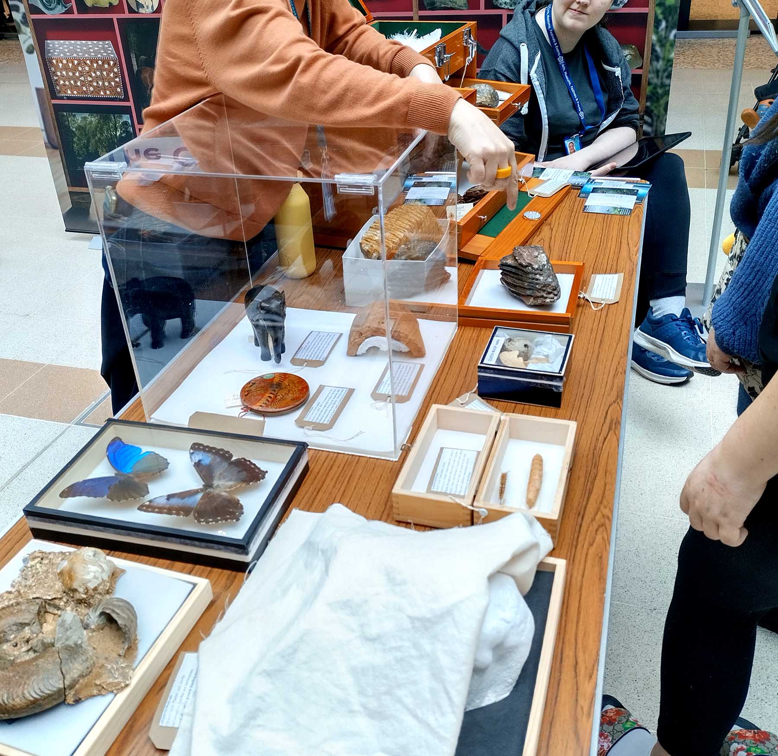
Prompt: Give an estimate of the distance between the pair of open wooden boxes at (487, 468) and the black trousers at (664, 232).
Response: Approx. 1.08 m.

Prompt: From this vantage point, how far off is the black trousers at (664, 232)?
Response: Approx. 2.13 m.

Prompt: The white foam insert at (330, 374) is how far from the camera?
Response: Approx. 1.36 m.

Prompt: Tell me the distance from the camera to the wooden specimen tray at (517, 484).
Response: Approx. 1.21 m.

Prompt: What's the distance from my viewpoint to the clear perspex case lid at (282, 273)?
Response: Approx. 1.40 m.

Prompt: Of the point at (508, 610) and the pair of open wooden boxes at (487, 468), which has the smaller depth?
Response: The point at (508, 610).

